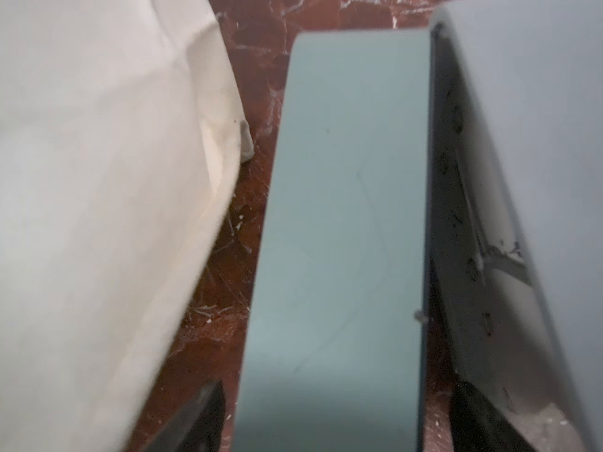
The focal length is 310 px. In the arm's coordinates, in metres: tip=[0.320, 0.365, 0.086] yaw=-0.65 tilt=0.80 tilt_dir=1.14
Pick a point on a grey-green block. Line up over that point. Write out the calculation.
Grey-green block: pixel (343, 177)
Going straight down, the gripper lands at: (336, 394)
Error right in the picture ≈ 0.008 m
Error up in the picture ≈ 0.054 m
Picture right, in the arm's axes = (cos(yaw), sin(yaw)) = (cos(-0.65), sin(-0.65)) = (0.796, -0.605)
Picture up, in the arm's axes = (-sin(yaw), cos(yaw)) = (0.605, 0.796)
Move = error right × picture right + error up × picture up = 0.008 × (0.796, -0.605) + 0.054 × (0.605, 0.796) = (0.039, 0.038) m
Target = tip + move = (0.320, 0.365) + (0.039, 0.038) = (0.359, 0.403) m
Distance to move = √(0.039² + 0.038²) = 0.054 m
Lined up to begin with (within 0.02 m)? 0.054 ≥ 0.02, so no
